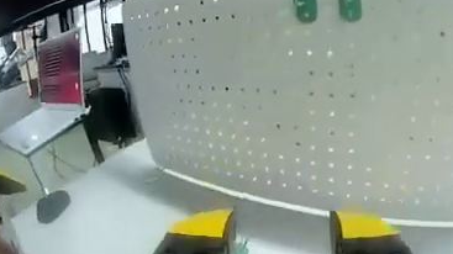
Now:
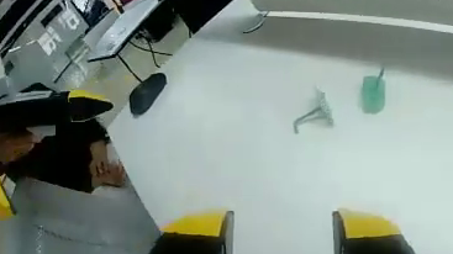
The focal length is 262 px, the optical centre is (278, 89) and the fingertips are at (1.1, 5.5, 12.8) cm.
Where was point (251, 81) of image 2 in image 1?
[144, 230]
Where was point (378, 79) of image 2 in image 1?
[243, 246]
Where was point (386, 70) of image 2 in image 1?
[251, 240]
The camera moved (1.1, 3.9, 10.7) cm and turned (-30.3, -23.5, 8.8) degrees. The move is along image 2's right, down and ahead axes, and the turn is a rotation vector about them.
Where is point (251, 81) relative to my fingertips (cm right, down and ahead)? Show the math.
Same point in image 1: (144, 230)
Lens distortion: too large to triangulate
Depth by eye ≈ 36.5 cm
Right of the camera = (x - centre x) × depth / focal length = (251 - 278) × 36.5 / 262 = -3.8 cm
Down from the camera = (y - centre y) × depth / focal length = (81 - 89) × 36.5 / 262 = -1.1 cm
From the fingertips = (right, down, depth) - fingertips = (-3.8, -1.1, 36.5) - (1.1, 5.5, 12.8) = (-4.9, -6.6, 23.7) cm
Between the fingers? no
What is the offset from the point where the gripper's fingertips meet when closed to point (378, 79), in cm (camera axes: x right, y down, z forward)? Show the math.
Same point in image 1: (243, 246)
Lens distortion: too large to triangulate
Depth by eye ≈ 26.4 cm
Right of the camera ≈ 10.6 cm
Down from the camera ≈ -1.1 cm
From the fingertips = (right, down, depth) - fingertips = (10.6, -1.1, 26.4) - (1.1, 5.5, 12.8) = (9.5, -6.6, 13.6) cm
Between the fingers? no
